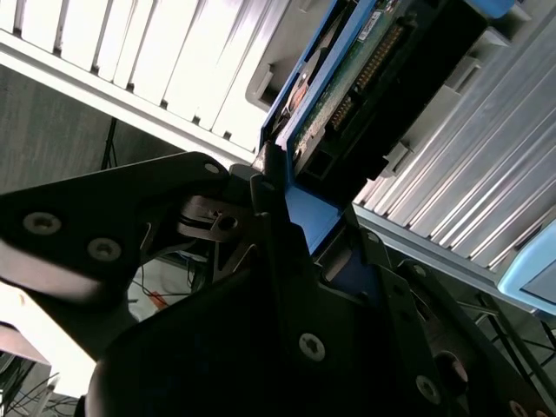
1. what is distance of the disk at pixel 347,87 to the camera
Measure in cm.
around 11.4 cm
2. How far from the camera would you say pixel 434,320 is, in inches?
around 4.2 in
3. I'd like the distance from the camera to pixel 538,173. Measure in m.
around 0.440 m
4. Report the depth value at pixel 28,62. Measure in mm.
around 368 mm
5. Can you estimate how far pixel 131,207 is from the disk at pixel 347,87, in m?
around 0.078 m
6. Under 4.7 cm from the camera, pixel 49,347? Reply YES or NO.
NO
